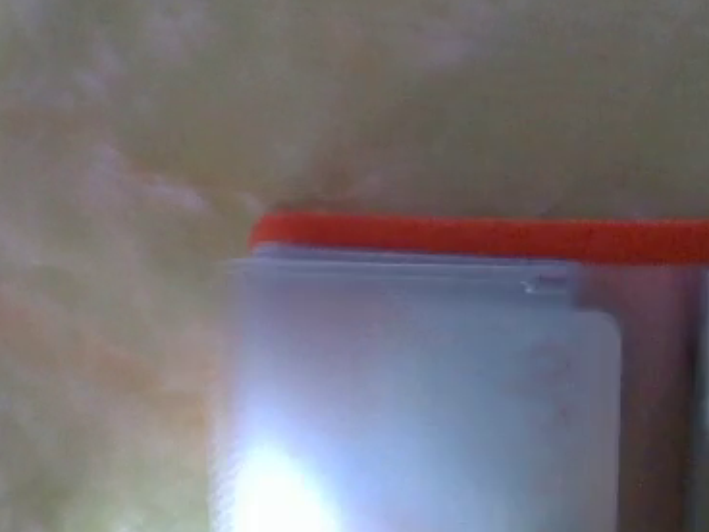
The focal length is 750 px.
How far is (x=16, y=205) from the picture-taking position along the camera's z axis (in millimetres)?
178

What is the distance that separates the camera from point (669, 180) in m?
0.091

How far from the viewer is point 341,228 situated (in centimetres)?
11.9

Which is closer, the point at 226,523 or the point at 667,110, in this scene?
the point at 667,110

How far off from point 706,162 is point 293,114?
0.060m

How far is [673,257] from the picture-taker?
9.0cm

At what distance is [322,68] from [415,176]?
2.3cm

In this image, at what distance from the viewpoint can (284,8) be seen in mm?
119

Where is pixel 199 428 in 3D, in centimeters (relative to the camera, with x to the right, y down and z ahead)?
(-3.1, 3.3, 14.8)

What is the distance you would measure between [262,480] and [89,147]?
0.079m

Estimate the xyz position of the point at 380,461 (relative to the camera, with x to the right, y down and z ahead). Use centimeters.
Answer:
(0.4, 2.9, 11.2)

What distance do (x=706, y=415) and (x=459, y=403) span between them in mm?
29

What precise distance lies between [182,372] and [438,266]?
67 millimetres

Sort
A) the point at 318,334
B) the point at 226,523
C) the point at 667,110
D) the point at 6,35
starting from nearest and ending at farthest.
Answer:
the point at 667,110
the point at 318,334
the point at 226,523
the point at 6,35

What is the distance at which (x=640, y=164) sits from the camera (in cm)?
9.2

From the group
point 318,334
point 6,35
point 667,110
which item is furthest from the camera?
point 6,35

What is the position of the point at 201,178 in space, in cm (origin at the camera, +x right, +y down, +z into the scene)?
(-2.8, -1.6, 13.7)

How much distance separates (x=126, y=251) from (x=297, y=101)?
0.056 meters

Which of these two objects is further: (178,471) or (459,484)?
(178,471)

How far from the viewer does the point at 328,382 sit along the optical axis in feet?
0.383

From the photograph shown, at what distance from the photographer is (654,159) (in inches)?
3.60

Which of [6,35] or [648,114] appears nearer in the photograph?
[648,114]

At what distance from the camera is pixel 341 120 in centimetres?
11.6
